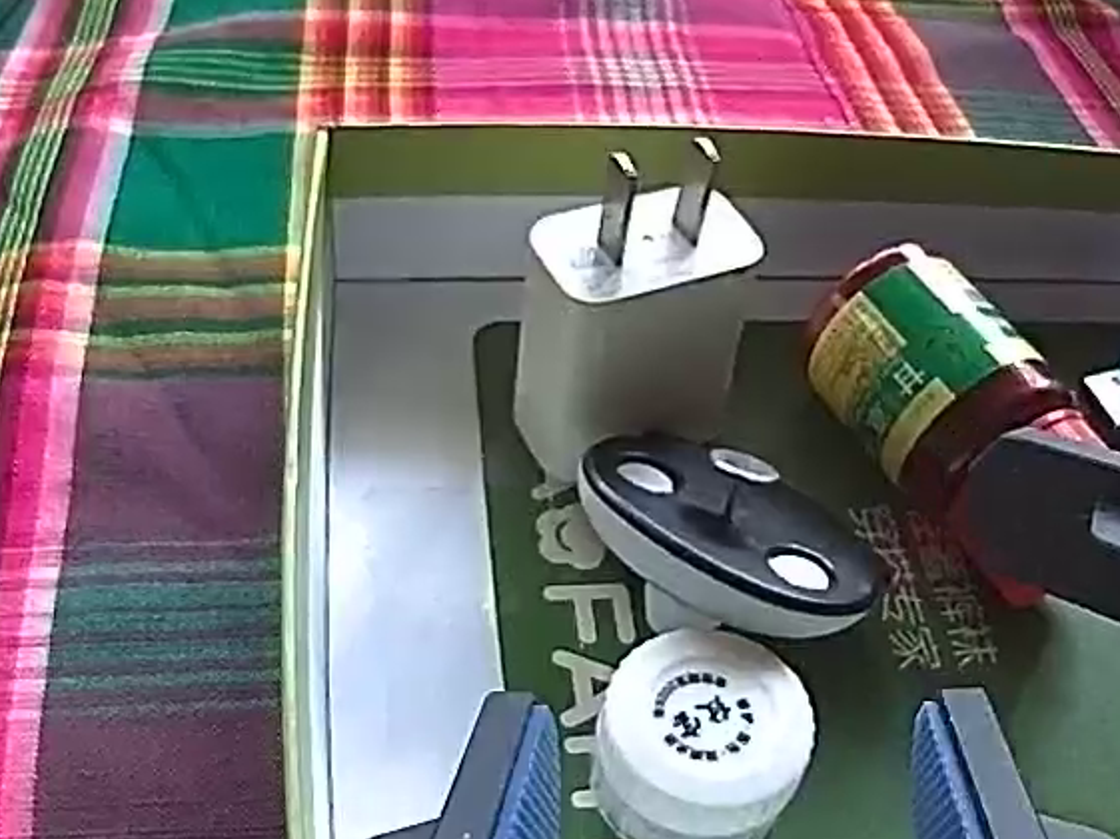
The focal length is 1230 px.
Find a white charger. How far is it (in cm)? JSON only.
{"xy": [633, 308], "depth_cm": 17.2}
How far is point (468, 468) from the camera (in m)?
0.193
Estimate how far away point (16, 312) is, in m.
0.196
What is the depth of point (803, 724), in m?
0.152
